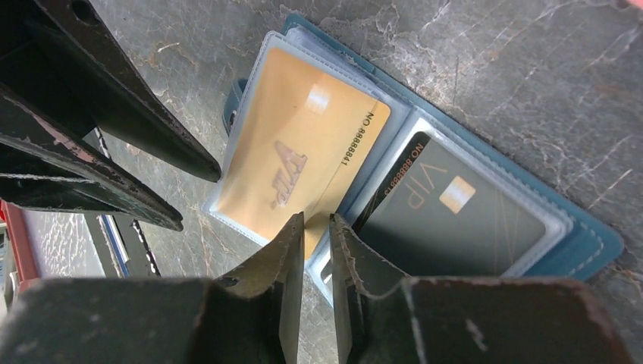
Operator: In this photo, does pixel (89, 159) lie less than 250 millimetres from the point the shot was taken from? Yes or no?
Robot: yes
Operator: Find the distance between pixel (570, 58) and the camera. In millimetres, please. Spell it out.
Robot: ninety-seven millimetres
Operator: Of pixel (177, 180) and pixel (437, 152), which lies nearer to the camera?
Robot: pixel (437, 152)
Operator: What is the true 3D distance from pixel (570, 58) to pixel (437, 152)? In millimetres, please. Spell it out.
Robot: forty-seven millimetres
